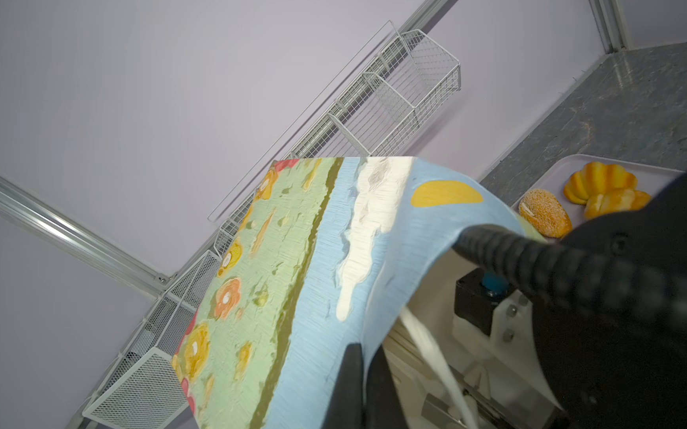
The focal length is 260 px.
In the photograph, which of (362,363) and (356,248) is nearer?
(362,363)

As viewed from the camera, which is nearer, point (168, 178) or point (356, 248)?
point (356, 248)

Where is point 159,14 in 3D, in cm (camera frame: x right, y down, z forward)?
(-32.7, -33.3, 48.5)

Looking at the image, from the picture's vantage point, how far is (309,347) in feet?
0.41

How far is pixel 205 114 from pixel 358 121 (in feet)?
1.05

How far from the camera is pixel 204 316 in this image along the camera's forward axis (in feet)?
0.76

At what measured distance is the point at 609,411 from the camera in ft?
0.19

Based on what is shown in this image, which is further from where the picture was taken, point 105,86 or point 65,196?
point 65,196

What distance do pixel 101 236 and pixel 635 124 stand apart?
3.583 ft

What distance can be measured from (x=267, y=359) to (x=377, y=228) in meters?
0.09

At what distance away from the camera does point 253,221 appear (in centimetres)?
26.3

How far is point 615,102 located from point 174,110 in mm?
910

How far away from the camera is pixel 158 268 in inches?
25.33

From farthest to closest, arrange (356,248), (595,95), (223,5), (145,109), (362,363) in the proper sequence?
(595,95) → (145,109) → (223,5) → (356,248) → (362,363)

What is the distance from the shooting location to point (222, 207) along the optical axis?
61.6 cm

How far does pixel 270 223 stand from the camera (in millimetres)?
240

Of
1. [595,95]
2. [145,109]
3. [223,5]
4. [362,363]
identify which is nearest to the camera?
[362,363]

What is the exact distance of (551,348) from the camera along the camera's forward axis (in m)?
0.08

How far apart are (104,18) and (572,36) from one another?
100.8 cm

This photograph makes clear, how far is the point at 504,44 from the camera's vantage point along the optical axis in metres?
0.61

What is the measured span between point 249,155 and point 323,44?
266 millimetres

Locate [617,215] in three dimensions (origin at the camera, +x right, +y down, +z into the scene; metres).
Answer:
(0.076, 0.000, 0.068)

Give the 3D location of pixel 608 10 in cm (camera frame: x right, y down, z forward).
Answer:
(64.4, -46.3, 59.3)
